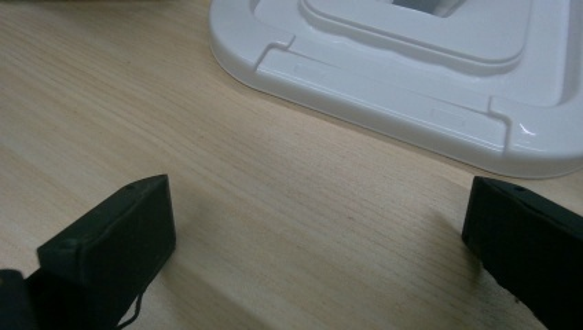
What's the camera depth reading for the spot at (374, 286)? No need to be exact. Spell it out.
Ninety-one millimetres
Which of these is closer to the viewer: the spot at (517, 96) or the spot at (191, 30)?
The spot at (517, 96)
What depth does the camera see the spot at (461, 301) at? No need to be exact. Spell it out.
Ninety millimetres
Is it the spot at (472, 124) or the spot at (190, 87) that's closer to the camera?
The spot at (472, 124)
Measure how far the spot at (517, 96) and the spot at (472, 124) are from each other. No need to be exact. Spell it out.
Twenty-eight millimetres
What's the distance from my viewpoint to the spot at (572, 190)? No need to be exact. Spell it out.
One hundred six millimetres
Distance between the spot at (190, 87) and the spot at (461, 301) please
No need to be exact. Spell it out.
One hundred twenty-six millimetres
